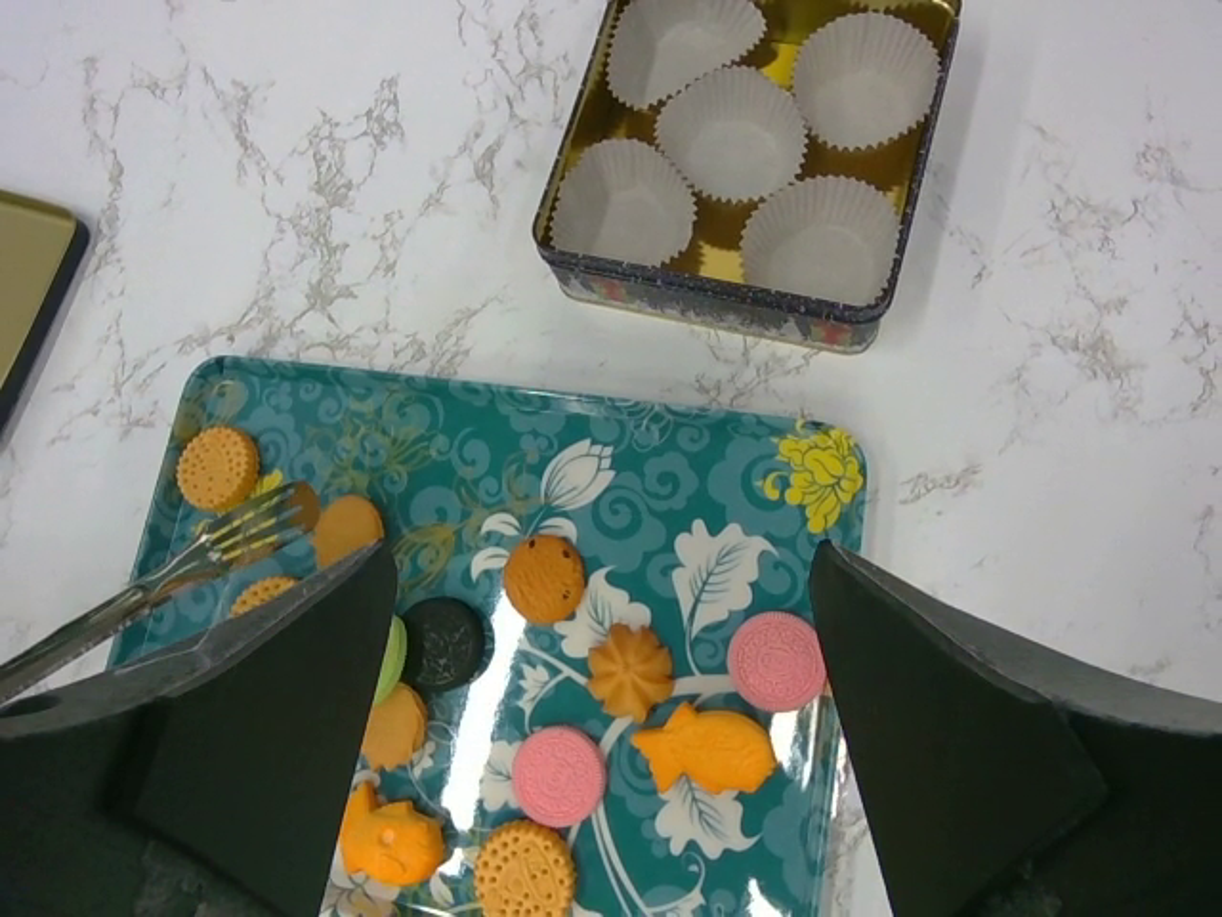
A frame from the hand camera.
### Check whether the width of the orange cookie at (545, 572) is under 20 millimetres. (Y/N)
N

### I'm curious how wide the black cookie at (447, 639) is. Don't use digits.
Thirty-eight millimetres

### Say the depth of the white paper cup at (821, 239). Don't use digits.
Three hundred seventy-five millimetres

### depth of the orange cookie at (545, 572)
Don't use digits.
Three hundred sixty-eight millimetres

